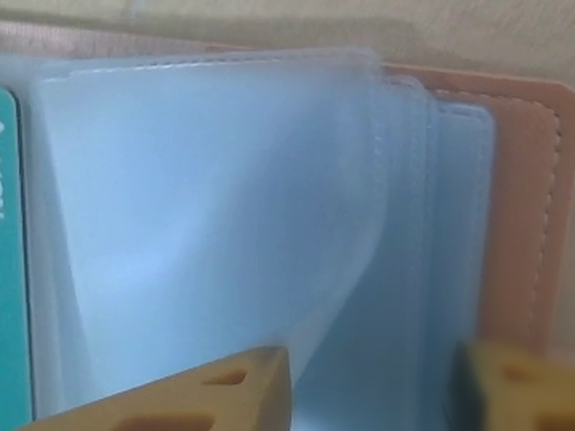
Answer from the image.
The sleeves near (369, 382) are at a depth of 0.106 m.
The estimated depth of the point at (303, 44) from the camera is 0.097 m.
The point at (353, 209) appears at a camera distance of 0.097 m.
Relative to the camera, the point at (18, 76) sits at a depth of 0.114 m.
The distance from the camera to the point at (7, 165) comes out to 0.117 m.
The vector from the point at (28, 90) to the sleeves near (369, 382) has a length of 0.076 m.
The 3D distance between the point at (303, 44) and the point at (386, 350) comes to 0.051 m.
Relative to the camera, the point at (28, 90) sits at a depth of 0.113 m.
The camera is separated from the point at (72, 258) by 0.118 m.
